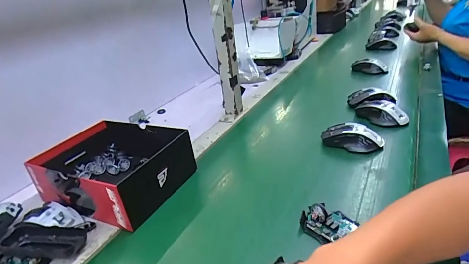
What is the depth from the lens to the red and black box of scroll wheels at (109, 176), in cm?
59.9
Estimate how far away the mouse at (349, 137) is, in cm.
62.9
